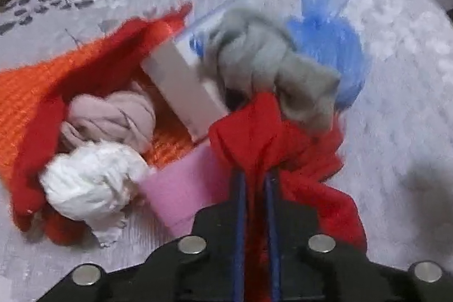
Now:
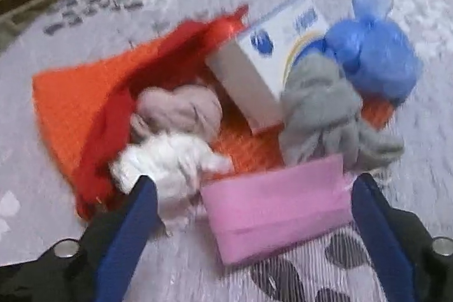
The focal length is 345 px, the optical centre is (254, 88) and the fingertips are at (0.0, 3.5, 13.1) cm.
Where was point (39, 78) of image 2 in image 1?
out of view
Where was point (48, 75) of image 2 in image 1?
out of view
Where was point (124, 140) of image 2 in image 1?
[52, 150]
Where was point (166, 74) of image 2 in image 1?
[102, 78]
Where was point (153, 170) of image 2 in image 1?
[78, 183]
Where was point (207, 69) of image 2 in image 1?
[143, 73]
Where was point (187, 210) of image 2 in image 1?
[119, 221]
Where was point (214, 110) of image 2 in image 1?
[146, 118]
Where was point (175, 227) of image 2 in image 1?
[108, 238]
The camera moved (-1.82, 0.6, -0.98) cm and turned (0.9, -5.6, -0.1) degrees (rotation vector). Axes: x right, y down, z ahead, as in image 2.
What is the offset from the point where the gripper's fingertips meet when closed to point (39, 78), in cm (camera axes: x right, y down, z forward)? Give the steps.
In image 1: out of view, so can't triangulate
Depth ≈ 21.9 cm
Right of the camera ≈ -15.9 cm
Down from the camera ≈ -0.8 cm
From the fingertips = (right, down, depth) - fingertips = (-15.9, -0.8, 21.9) - (0.0, 3.5, 13.1) = (-15.9, -4.3, 8.8) cm
Between the fingers? no
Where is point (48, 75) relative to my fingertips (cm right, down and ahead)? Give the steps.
In image 1: out of view, so can't triangulate
Depth ≈ 22.3 cm
Right of the camera ≈ -15.3 cm
Down from the camera ≈ -1.0 cm
From the fingertips = (right, down, depth) - fingertips = (-15.3, -1.0, 22.3) - (0.0, 3.5, 13.1) = (-15.3, -4.5, 9.2) cm
Between the fingers? no
